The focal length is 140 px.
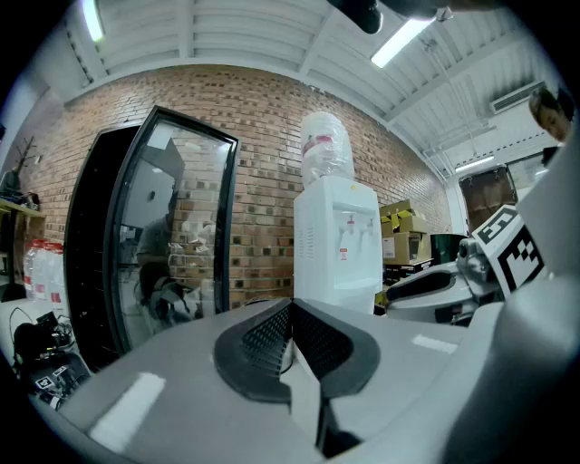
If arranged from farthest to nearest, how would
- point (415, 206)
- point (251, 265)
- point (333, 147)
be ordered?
point (415, 206) > point (251, 265) > point (333, 147)

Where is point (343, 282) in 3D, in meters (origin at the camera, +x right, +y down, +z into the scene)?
(0.190, 0.180, 0.449)

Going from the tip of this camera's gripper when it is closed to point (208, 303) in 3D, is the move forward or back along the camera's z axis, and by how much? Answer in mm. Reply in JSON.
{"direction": "forward", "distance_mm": 269}

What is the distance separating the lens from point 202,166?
408 mm

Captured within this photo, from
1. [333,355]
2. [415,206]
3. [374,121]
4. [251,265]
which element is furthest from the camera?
[374,121]

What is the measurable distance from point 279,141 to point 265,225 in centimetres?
62.8

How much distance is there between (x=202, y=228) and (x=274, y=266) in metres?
0.458

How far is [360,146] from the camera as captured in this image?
1240 millimetres

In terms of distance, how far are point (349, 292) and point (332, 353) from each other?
1.364ft

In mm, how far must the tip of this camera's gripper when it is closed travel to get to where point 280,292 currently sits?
712

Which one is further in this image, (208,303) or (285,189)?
(285,189)

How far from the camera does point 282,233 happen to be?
2.631 feet

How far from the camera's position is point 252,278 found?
2.328ft

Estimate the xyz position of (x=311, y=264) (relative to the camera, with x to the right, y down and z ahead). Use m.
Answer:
(0.078, 0.122, 0.499)

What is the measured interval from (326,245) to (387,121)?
2947 mm

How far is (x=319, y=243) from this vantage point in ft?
1.498

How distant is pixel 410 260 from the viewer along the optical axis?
2.478ft

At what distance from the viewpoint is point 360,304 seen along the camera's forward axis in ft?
1.420

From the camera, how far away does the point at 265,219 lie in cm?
77.8

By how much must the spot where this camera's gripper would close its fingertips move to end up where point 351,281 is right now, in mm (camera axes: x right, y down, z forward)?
(216, 130, 352)

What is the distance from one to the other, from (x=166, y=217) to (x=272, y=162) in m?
0.708

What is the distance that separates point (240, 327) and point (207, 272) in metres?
0.416

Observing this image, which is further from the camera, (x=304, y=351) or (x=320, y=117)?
(x=320, y=117)

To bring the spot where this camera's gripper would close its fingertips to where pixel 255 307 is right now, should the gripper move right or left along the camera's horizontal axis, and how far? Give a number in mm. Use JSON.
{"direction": "left", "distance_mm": 34}

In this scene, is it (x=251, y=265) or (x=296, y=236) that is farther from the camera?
(x=251, y=265)

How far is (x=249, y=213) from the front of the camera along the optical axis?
0.751 meters

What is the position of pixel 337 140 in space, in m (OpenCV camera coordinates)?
(0.220, -0.428, 0.549)
